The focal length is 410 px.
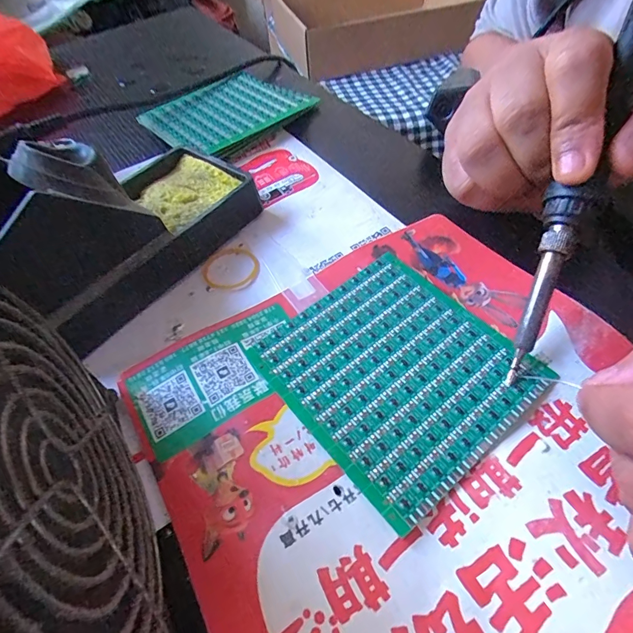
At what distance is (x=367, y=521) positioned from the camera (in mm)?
146

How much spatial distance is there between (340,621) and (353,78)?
31.28 inches

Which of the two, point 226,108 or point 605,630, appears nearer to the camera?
point 605,630

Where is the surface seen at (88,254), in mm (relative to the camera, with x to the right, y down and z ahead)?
(-106, -29, 189)

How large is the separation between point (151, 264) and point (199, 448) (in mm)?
99

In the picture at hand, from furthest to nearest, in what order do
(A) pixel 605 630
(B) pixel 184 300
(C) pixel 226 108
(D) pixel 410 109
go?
(D) pixel 410 109
(C) pixel 226 108
(B) pixel 184 300
(A) pixel 605 630

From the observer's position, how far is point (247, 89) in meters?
0.34

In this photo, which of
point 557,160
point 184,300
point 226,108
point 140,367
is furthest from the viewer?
point 226,108

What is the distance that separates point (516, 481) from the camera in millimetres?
149

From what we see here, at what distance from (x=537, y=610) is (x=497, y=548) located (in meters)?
0.02

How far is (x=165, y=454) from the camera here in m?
0.17

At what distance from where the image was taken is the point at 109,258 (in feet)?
0.65

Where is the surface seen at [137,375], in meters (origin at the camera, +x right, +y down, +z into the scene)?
(-0.083, 0.027, 0.188)

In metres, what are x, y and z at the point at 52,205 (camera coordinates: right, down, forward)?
(-0.109, -0.046, 0.168)

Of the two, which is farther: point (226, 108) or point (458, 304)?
point (226, 108)

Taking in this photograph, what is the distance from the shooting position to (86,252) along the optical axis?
0.618 ft

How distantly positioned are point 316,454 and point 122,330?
123 millimetres

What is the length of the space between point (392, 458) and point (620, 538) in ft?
0.25

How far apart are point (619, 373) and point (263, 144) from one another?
26.5 centimetres

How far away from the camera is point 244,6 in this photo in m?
1.42

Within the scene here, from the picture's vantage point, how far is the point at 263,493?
155 mm

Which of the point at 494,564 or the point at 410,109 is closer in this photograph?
the point at 494,564

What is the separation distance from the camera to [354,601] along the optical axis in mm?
131
